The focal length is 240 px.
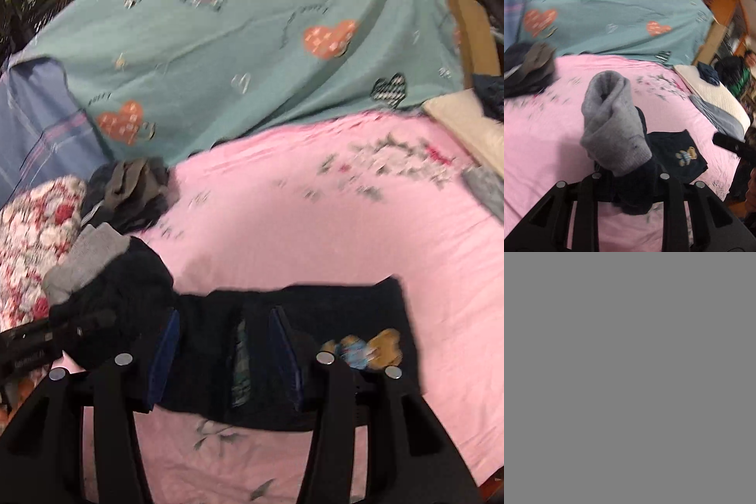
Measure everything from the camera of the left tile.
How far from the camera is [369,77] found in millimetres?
449

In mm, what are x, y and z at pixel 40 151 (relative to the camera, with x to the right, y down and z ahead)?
(-678, -337, 494)

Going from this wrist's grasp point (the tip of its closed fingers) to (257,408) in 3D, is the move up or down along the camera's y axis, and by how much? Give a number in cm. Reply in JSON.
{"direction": "down", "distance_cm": 11.9}

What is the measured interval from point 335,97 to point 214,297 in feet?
1.872

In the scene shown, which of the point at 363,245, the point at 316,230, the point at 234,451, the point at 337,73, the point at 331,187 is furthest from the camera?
the point at 337,73

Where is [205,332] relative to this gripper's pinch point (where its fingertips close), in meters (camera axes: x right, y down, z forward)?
(-0.042, 0.061, 0.148)

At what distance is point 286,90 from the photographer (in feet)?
1.574

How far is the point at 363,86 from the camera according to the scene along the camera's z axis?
47.3 cm

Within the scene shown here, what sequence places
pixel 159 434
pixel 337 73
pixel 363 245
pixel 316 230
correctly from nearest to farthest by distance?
pixel 159 434 → pixel 363 245 → pixel 316 230 → pixel 337 73

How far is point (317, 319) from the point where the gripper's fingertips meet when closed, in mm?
156

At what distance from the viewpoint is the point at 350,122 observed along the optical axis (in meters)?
0.507

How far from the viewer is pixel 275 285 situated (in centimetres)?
32.4

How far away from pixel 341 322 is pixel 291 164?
360 mm

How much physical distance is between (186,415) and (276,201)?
14.61 inches

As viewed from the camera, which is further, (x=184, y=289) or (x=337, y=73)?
(x=337, y=73)

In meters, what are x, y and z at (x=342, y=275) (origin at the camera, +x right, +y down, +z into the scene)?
(0.120, 0.030, 0.300)

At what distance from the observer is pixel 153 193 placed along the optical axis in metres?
0.461

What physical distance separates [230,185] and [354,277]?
0.329 metres

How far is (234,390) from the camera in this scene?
223 millimetres

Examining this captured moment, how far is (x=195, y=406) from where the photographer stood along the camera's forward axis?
0.723ft

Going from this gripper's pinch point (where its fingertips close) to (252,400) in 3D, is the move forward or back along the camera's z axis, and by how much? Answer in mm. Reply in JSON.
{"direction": "forward", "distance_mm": 82}

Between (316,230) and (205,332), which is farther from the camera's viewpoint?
(316,230)

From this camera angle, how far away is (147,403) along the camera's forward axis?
2.30 inches

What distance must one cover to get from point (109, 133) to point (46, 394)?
28.08 inches

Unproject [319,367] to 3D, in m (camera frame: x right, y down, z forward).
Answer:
(0.024, 0.040, 0.073)

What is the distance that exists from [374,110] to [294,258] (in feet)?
1.659

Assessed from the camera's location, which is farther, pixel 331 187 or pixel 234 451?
pixel 331 187
